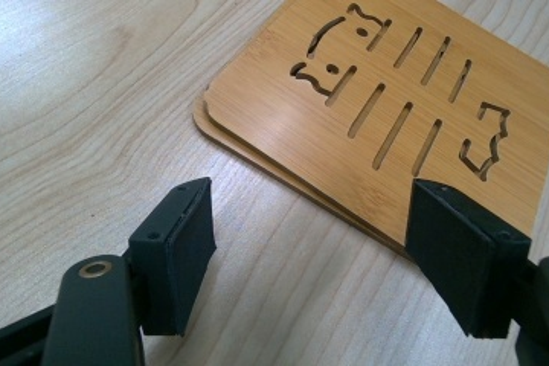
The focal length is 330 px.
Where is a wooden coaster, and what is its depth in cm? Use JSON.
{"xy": [375, 95], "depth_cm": 14.8}
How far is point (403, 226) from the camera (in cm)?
12.3
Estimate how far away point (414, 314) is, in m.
0.119
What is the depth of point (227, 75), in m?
0.135
